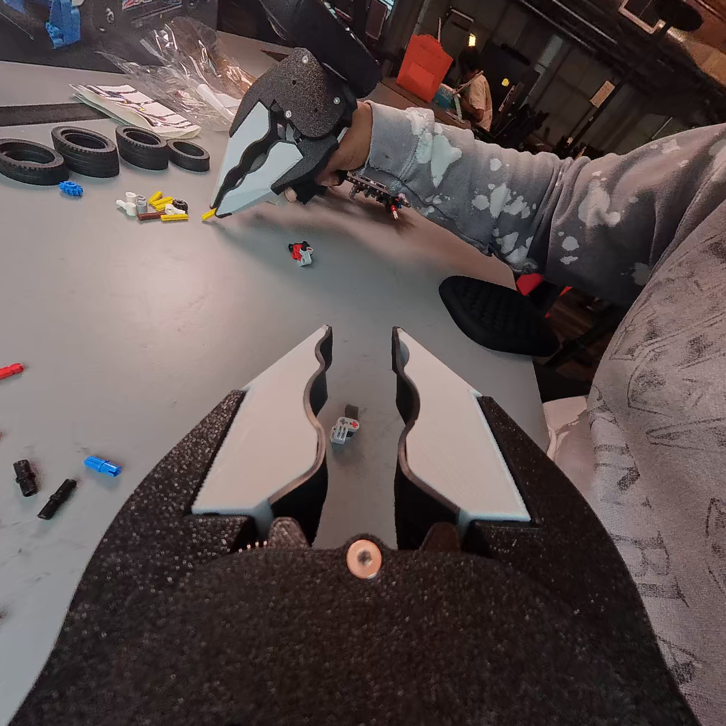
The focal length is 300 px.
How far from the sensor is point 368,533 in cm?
18.0

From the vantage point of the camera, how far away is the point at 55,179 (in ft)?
0.815

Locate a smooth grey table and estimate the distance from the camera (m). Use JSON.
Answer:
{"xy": [137, 314], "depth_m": 0.208}

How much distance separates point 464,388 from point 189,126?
50.1 cm

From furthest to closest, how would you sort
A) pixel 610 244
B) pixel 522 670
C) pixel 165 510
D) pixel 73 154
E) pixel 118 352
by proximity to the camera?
pixel 610 244 > pixel 73 154 > pixel 118 352 > pixel 165 510 > pixel 522 670

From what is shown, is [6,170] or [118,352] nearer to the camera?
[118,352]

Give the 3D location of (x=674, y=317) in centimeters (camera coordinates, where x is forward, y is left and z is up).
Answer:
(23.1, -23.6, 3.5)

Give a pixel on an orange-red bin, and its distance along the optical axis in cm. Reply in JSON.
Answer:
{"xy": [424, 63], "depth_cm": 211.7}

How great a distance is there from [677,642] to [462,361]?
23.4 cm

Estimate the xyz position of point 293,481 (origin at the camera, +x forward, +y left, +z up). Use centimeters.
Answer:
(6.8, 1.6, -2.7)

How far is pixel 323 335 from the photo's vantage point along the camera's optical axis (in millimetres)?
126

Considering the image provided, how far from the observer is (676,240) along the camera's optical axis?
0.864 feet

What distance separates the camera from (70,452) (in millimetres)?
148

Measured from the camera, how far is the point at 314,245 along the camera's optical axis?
1.167 ft

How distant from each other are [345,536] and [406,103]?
166.1 cm

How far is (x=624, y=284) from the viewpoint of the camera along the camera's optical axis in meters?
0.339

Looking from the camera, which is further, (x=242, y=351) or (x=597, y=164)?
(x=597, y=164)

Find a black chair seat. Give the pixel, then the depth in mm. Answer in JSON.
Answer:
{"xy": [497, 316], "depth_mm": 388}

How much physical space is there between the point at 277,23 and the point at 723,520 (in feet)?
1.276

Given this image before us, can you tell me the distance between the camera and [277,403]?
0.297 ft

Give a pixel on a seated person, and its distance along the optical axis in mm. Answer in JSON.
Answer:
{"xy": [476, 98], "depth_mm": 2861}
